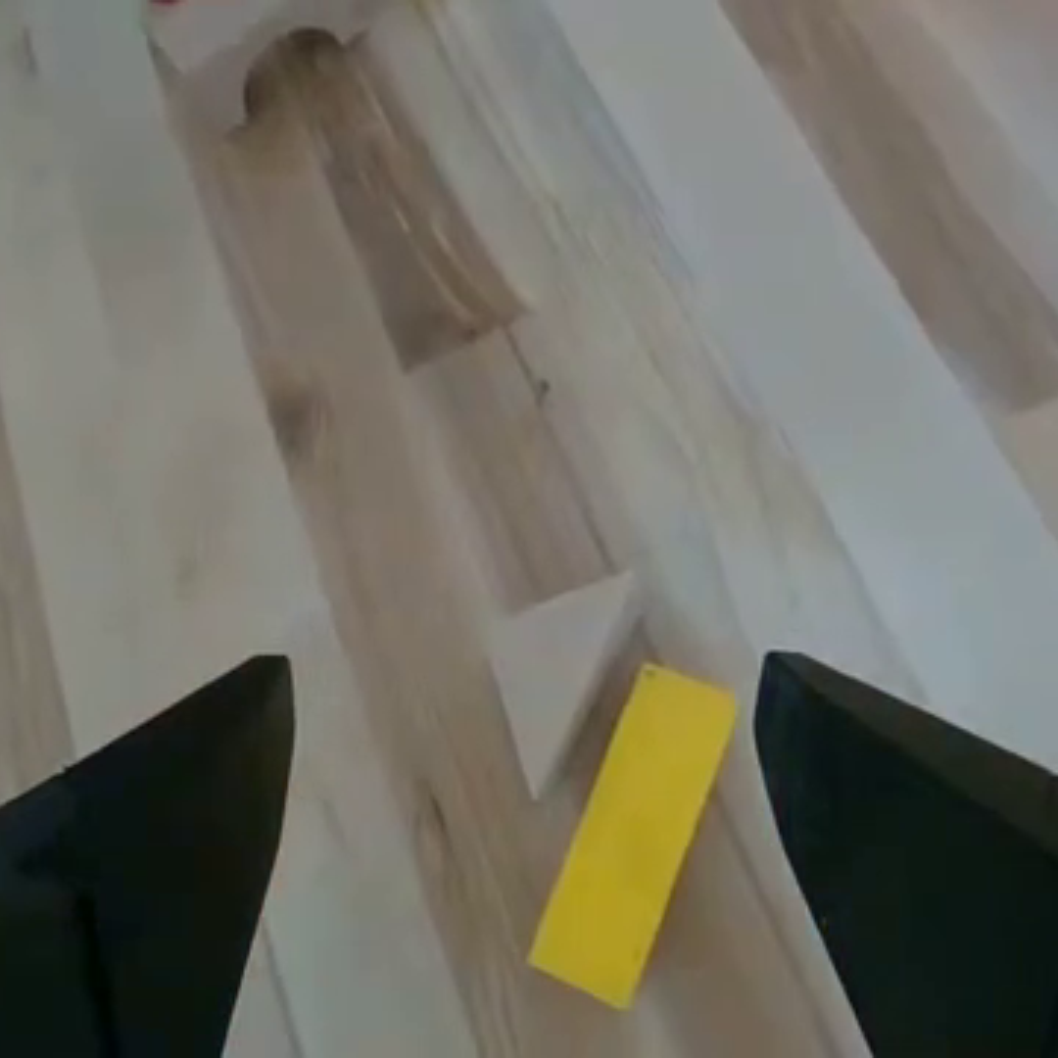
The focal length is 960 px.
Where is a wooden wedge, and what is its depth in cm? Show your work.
Location: (559, 674)
Opposite edges: (491, 634), (599, 694)
Size in pixels = sqrt((599 - 491)^2 + (694 - 634)^2) = 124 px
True size: about 2.8 cm
Distance from the camera = focal length * true size / size in pixels = 960 * 2.8 / 124 = 21.7 cm
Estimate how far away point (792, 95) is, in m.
0.276
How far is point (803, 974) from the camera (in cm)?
21.6
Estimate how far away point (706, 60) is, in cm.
28.7
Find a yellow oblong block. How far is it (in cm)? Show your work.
Location: (633, 833)
Opposite edges: (576, 987), (693, 676)
Size in pixels = sqrt((693 - 576)^2 + (987 - 676)^2) = 332 px
True size: about 7.5 cm
Distance from the camera = focal length * true size / size in pixels = 960 * 7.5 / 332 = 21.7 cm
